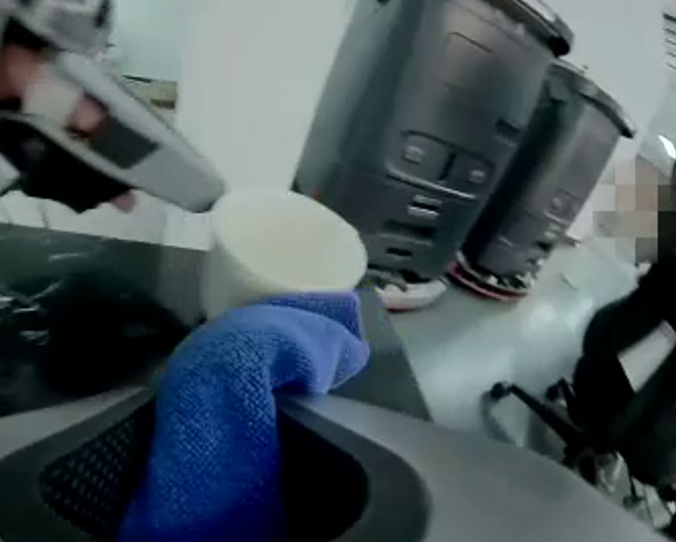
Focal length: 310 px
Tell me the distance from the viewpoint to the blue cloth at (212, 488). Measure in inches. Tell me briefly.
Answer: Its depth is about 3.2 inches.
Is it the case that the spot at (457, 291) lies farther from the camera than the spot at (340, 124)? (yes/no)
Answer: Yes.
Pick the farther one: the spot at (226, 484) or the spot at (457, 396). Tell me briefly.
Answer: The spot at (457, 396) is the more distant one.
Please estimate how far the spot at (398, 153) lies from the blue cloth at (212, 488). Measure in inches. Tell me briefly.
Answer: I get 32.6 inches.
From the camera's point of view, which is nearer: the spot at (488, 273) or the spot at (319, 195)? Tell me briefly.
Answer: The spot at (319, 195) is closer to the camera.
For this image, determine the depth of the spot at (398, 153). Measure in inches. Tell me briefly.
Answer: Estimated at 31.3 inches.
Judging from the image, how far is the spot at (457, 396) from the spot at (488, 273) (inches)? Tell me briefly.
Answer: Looks like 25.6 inches.
